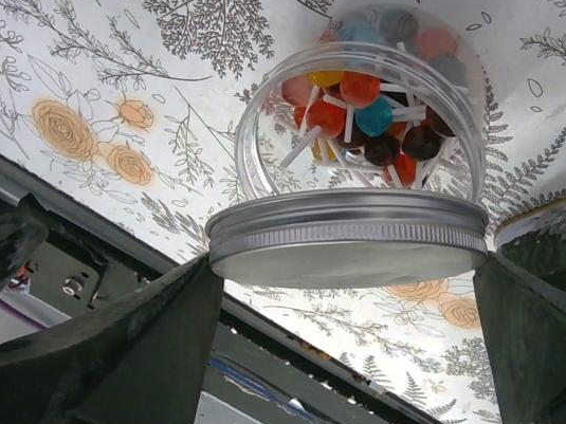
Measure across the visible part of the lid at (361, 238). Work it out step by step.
Real span ≈ 7.2 cm
Edge pixels: (211, 238), (484, 238)
Span in the image = 484 − 211 = 273 px
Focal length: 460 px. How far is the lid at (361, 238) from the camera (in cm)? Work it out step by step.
Distance from the camera = focal length × real span / span in the image = 460 × 7.2 / 273 = 12.1 cm
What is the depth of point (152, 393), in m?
0.096
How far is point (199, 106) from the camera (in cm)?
22.5
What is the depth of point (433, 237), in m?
0.109
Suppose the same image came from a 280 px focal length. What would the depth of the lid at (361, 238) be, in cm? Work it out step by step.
Distance from the camera = focal length × real span / span in the image = 280 × 7.2 / 273 = 7.4 cm
